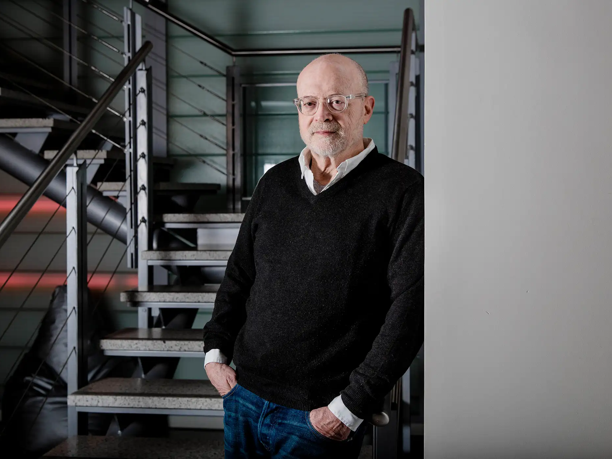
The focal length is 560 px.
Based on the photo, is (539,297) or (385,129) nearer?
(539,297)

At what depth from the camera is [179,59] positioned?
12.7 ft

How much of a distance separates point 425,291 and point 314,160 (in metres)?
0.71

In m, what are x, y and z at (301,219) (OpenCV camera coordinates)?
(-0.01, -0.02, 1.19)

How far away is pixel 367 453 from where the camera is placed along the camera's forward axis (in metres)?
2.11

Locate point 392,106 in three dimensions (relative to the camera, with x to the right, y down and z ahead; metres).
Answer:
(0.55, -0.78, 3.57)

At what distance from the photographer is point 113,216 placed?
290cm

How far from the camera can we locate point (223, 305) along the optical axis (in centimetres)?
139

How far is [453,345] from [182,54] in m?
3.63

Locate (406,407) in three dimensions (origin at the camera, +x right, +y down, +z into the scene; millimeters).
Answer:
(390, 688, 2184)

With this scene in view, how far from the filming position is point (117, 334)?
98.1 inches

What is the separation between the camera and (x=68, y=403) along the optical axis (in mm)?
2269

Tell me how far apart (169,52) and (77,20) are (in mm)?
691

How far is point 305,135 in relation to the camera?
1246 millimetres

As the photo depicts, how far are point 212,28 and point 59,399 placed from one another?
8.37 ft

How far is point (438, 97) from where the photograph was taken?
2.05ft

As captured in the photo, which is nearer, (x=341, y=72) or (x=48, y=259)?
(x=341, y=72)

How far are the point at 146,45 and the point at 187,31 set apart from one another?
3.60 ft

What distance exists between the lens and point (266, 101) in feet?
12.7

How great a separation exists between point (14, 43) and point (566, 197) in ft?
13.9

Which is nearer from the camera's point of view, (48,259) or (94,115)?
(94,115)

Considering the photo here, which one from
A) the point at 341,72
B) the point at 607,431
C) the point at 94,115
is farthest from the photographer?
the point at 94,115

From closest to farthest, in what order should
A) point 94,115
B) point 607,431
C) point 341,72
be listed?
1. point 607,431
2. point 341,72
3. point 94,115
